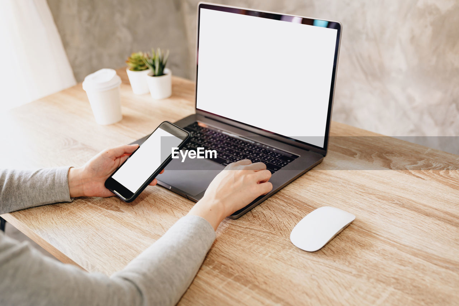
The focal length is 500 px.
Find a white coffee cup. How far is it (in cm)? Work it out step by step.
Pixel: (104, 95)
Opposite edges: (99, 70), (109, 124)
Apparent size = sqrt((109 - 99)^2 + (124 - 70)^2) = 55 px
True size ≈ 11.4 cm
Distance from the camera = focal length * true size / apparent size = 500 * 11.4 / 55 = 103.6 cm
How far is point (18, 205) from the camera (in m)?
0.797
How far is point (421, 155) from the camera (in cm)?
89.7
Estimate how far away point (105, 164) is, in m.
0.839
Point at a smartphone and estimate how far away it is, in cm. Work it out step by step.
Pixel: (147, 161)
Opposite edges: (114, 194), (180, 127)
Apparent size = sqrt((180 - 114)^2 + (194 - 127)^2) = 94 px
True size ≈ 15.4 cm
Distance from the camera = focal length * true size / apparent size = 500 * 15.4 / 94 = 81.9 cm
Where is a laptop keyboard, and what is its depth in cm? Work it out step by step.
Pixel: (236, 148)
Opposite edges: (184, 128), (291, 161)
Apparent size = sqrt((291 - 184)^2 + (161 - 128)^2) = 112 px
True size ≈ 20.3 cm
Distance from the camera = focal length * true size / apparent size = 500 * 20.3 / 112 = 90.6 cm
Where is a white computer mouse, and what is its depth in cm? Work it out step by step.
Pixel: (320, 227)
Opposite edges: (292, 242), (351, 213)
Apparent size = sqrt((351 - 292)^2 + (242 - 213)^2) = 66 px
True size ≈ 9.7 cm
Distance from the camera = focal length * true size / apparent size = 500 * 9.7 / 66 = 73.5 cm
